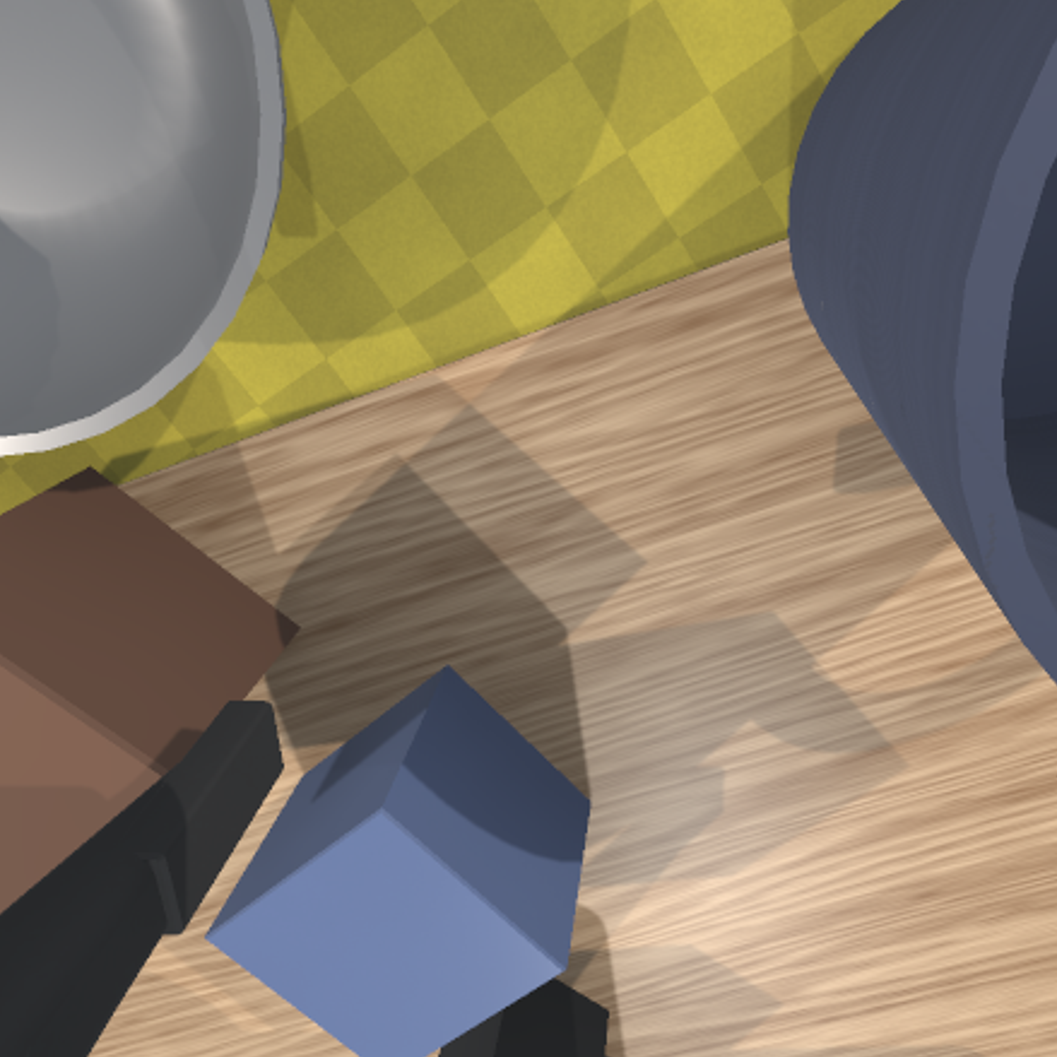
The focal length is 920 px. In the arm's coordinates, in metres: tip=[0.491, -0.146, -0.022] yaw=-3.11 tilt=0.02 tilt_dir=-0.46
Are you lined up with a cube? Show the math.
Cube: pixel (415, 880)
Going straight down, the gripper lands at: (675, 559)
Gap right in the image: about -0.043 m
Gap up in the image: about -0.040 m
Image right, in the arm's axes = (cos(yaw), sin(yaw)) = (cos(-3.11), sin(-3.11)) = (-1.000, -0.032)
Image up, in the arm's axes = (-sin(yaw), cos(yaw)) = (0.032, -1.000)
Move = gap right * image right + gap up * image up = -0.043 * (-1.000, -0.032) + (-0.040) * (0.032, -1.000) = (0.042, 0.041) m
New position = tip + move = (0.491, -0.146) + (0.042, 0.041) = (0.533, -0.105) m
Distance to move = sqrt(0.042^2 + 0.041^2) = 0.059 m
Lined up (within 0.02 m)? 0.059 >= 0.02, so no
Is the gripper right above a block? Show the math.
Block: pixel (20, 692)
Going straight down, the gripper lands at: (675, 559)
Gap right in the image: about -0.098 m
Gap up in the image: about 0.000 m
Image right, in the arm's axes = (cos(yaw), sin(yaw)) = (cos(-3.11), sin(-3.11)) = (-1.000, -0.032)
Image up, in the arm's axes = (-sin(yaw), cos(yaw)) = (0.032, -1.000)
Move = gap right * image right + gap up * image up = -0.098 * (-1.000, -0.032) + 0.000 * (0.032, -1.000) = (0.098, 0.003) m
New position = tip + move = (0.491, -0.146) + (0.098, 0.003) = (0.589, -0.143) m
Distance to move = sqrt(0.098^2 + 0.003^2) = 0.098 m
Lined up (within 0.02 m)? 0.098 >= 0.02, so no
